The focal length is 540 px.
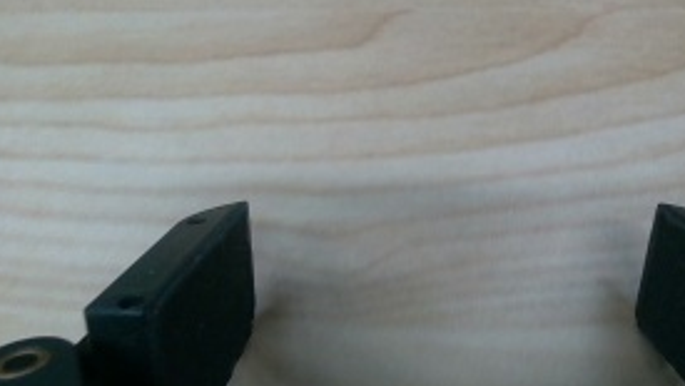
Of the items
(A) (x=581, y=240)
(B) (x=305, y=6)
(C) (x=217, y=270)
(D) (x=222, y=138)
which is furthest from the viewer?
(B) (x=305, y=6)

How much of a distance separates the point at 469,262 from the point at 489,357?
1.9 cm

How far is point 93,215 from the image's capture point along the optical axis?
12.2 centimetres

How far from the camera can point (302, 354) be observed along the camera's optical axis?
0.102m

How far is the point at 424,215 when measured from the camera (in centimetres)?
11.4

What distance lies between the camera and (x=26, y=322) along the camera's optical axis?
0.363 ft

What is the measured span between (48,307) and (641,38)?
0.150 m

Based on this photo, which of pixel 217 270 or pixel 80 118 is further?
pixel 80 118

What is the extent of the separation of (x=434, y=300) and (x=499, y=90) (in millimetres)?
55

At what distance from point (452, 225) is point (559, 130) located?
0.117 ft

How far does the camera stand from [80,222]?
0.397ft

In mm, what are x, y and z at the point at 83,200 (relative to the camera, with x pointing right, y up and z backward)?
(-56, -2, -124)

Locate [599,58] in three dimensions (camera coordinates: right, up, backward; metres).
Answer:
(0.065, 0.034, -0.132)

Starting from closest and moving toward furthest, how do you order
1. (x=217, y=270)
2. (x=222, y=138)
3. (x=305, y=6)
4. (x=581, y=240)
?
(x=217, y=270)
(x=581, y=240)
(x=222, y=138)
(x=305, y=6)

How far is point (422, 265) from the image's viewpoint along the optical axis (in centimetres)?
10.9

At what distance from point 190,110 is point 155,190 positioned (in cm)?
2.2

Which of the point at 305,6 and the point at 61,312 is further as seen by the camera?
the point at 305,6

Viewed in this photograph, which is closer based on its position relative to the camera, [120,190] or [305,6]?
[120,190]

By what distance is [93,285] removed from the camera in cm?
11.3

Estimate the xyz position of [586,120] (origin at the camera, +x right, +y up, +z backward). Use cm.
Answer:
(5.7, 1.7, -12.2)

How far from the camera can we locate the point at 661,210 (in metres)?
0.081

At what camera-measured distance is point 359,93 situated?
13.2 centimetres

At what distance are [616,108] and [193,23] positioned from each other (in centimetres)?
11.0
